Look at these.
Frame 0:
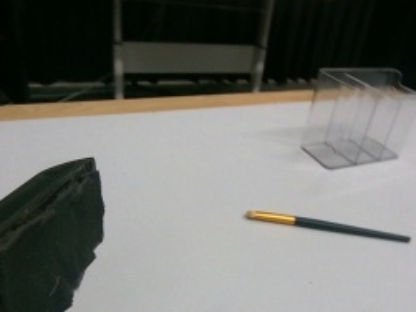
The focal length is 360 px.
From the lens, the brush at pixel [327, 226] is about 31.4 centimeters away.
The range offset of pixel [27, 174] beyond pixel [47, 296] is 27.8 centimeters.
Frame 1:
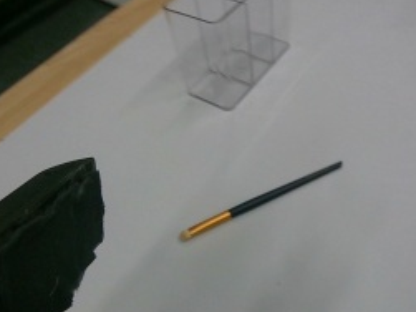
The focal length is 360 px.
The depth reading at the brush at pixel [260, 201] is 29.7 centimeters.
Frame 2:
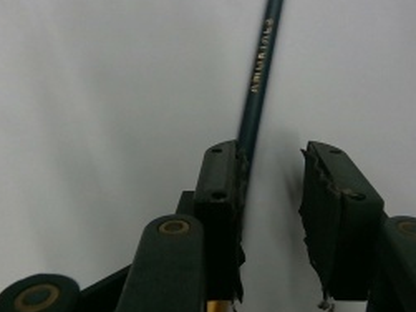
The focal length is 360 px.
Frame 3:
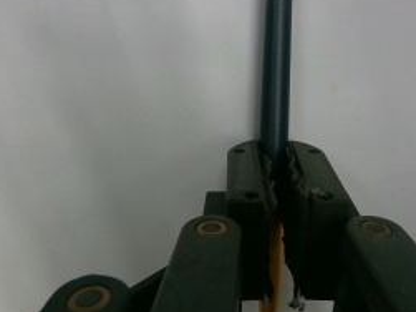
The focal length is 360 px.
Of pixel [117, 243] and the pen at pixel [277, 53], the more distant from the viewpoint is pixel [117, 243].
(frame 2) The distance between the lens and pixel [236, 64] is 12.2 centimeters.
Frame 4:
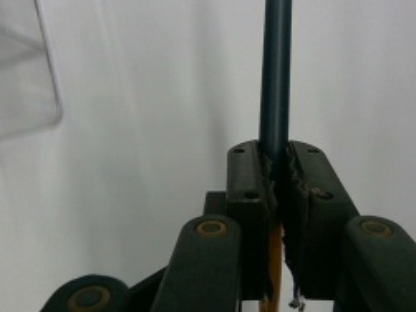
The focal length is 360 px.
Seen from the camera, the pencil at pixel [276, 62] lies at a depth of 8.8 centimeters.
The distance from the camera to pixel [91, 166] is 21.2 centimeters.
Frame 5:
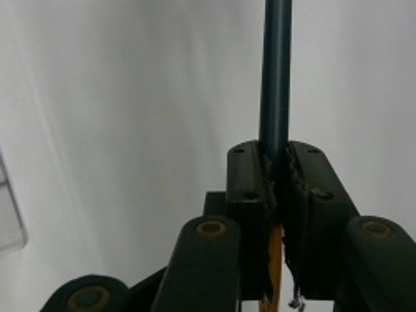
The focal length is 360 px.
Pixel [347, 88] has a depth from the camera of 20.4 centimeters.
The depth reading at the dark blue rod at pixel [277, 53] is 8.8 centimeters.
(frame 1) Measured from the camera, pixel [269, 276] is 26.2 centimeters away.
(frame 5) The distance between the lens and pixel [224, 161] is 21.9 centimeters.
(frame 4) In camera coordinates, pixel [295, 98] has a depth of 18.8 centimeters.
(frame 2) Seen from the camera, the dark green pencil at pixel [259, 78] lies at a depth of 11.9 centimeters.
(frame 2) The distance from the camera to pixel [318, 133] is 11.7 centimeters.
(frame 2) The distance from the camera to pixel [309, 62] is 11.6 centimeters.
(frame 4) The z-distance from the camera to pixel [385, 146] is 17.9 centimeters.
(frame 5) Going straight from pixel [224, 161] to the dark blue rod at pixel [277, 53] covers 13.5 centimeters.
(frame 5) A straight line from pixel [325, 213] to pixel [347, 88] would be 15.3 centimeters long.
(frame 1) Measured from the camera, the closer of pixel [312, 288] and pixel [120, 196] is pixel [312, 288].
